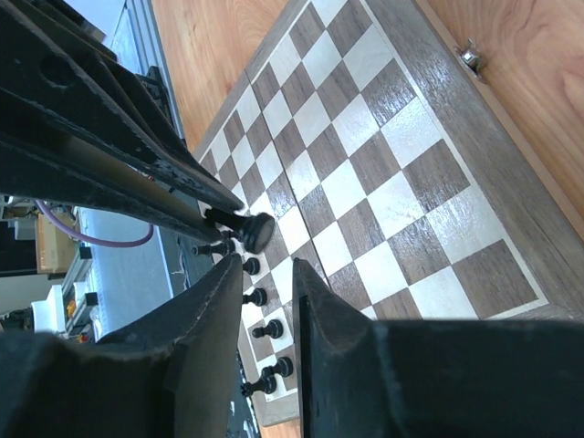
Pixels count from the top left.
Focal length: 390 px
fingertip plane to the black pawn at pixel [270, 330]: 5.1 centimetres
